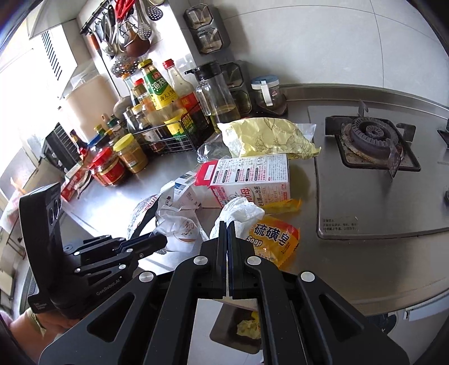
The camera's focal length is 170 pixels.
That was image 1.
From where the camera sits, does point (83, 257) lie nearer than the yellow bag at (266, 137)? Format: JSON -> {"estimate": true}
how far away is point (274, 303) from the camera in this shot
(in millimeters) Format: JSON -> {"estimate_mm": 51}
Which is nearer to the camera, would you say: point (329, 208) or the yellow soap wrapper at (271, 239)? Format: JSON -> {"estimate": "yellow soap wrapper at (271, 239)"}
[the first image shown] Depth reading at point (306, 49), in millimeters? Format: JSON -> {"estimate_mm": 369}
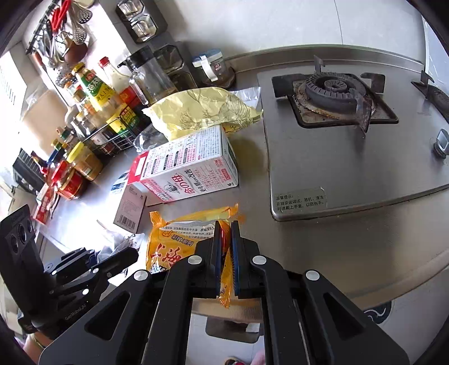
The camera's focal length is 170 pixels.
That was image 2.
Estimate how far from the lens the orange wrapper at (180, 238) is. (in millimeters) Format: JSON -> {"estimate_mm": 122}
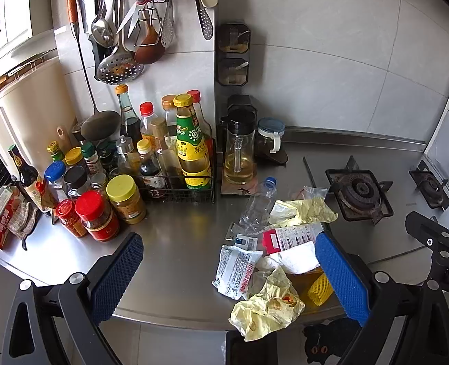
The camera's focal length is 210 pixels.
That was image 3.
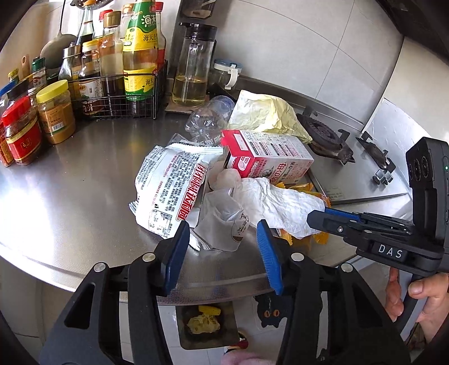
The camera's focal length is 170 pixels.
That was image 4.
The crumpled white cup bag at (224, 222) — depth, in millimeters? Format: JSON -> {"estimate_mm": 150}
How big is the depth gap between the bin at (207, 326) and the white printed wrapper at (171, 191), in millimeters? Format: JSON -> {"estimate_mm": 408}
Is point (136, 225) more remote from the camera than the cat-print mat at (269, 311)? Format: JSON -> {"estimate": false}
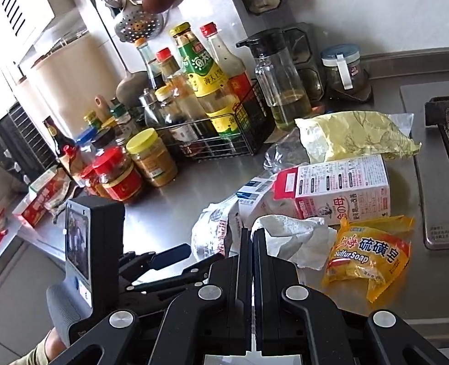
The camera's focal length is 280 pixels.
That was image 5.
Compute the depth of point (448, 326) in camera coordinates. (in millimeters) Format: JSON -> {"estimate_mm": 174}
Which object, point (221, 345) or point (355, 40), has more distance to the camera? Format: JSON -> {"estimate": "point (355, 40)"}
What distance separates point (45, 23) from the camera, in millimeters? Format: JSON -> {"estimate_mm": 612}
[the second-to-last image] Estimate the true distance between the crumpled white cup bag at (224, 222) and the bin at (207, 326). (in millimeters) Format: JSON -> {"estimate_mm": 715}
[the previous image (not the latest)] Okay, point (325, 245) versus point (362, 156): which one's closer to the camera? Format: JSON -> {"estimate": "point (325, 245)"}
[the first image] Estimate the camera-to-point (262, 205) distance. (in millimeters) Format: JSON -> {"estimate_mm": 251}
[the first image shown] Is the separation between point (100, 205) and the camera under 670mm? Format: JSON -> {"estimate": true}
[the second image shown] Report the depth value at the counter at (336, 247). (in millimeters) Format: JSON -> {"estimate_mm": 133}
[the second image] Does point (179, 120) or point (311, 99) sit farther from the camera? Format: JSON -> {"estimate": "point (311, 99)"}
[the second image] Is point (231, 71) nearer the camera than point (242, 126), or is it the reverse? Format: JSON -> {"estimate": "point (242, 126)"}
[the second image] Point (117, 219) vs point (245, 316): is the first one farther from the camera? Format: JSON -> {"estimate": true}
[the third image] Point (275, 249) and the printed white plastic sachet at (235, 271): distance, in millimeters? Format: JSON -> {"estimate_mm": 90}
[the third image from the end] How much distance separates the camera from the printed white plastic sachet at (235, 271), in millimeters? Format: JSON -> {"estimate_mm": 359}
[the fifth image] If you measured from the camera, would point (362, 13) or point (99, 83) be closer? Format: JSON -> {"estimate": "point (362, 13)"}
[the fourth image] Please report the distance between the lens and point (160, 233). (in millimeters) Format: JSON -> {"estimate_mm": 135}
